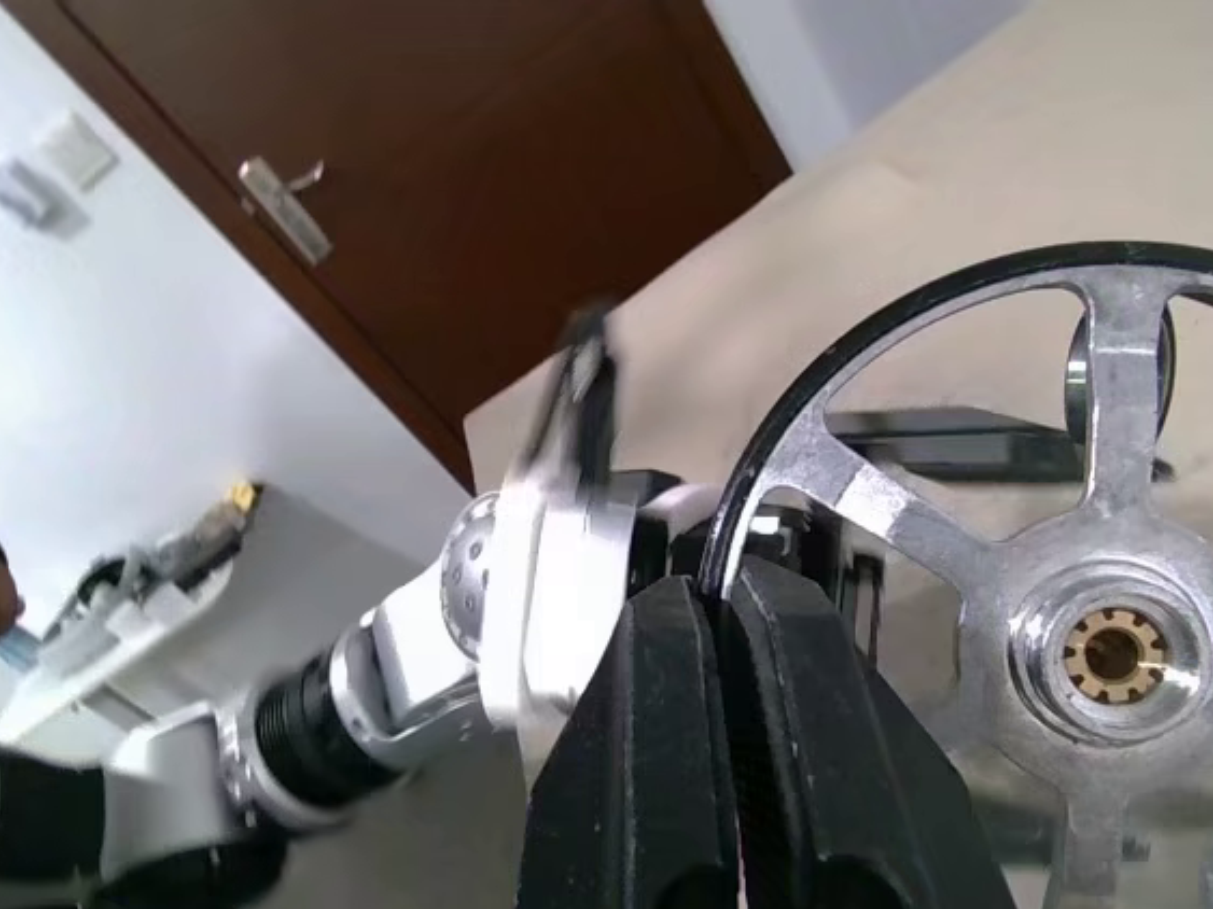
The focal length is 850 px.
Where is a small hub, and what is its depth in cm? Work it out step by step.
Location: (1117, 647)
Opposite edges: (1063, 655), (1166, 655)
Size in pixels = 1166 − 1063 = 103 px
Real size ≈ 1.1 cm
Distance from the camera = focal length × real size / size in pixels = 850 × 1.1 / 103 = 9.1 cm
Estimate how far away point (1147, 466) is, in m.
0.10
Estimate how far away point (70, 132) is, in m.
1.10
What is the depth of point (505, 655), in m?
0.16
